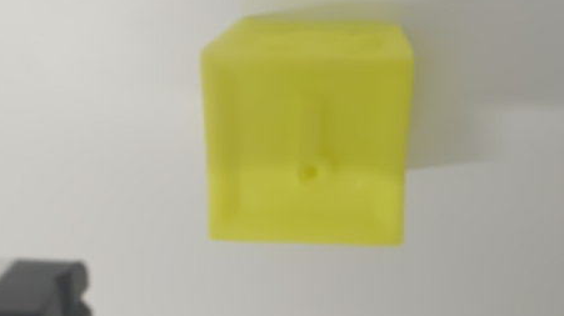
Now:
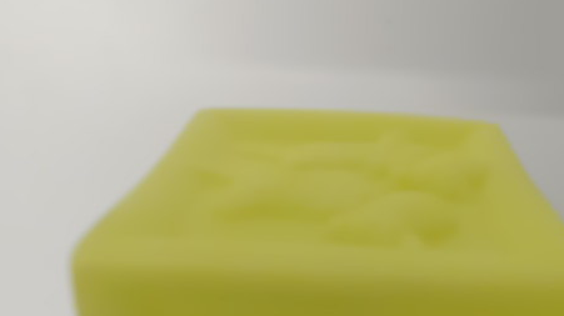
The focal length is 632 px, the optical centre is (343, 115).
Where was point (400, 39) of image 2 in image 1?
hidden
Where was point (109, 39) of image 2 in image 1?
[36, 56]
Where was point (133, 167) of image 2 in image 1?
[72, 204]
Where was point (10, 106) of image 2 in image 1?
out of view
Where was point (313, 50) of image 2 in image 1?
hidden
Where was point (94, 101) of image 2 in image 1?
[23, 129]
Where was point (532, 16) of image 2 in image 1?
[532, 22]
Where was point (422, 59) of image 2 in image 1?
hidden
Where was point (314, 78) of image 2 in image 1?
hidden
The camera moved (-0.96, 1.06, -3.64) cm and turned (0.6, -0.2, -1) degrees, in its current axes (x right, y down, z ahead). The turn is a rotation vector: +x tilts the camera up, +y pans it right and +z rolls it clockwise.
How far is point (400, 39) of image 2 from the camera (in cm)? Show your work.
Same point in image 1: hidden, so can't triangulate
Depth by eye ≈ 24.7 cm
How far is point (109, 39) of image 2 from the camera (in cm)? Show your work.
Same point in image 1: (36, 56)
Lens distortion: small
Without the rotation = (36, 56) rotated by (-0.6, 0.2, 1) degrees = (40, 57)
Disparity in x = 40 − 109 = -69 px
Pixels from centre = 40 − 343 = -303 px
Depth = (focal length × move right − pixels from centre × move ahead) / disparity = (632 × (-0.96) − (-303) × (-3.64)) / (-69) = (-606.72 − 1102.92) / (-69) = -1709.64 / (-69) = 24.8 cm
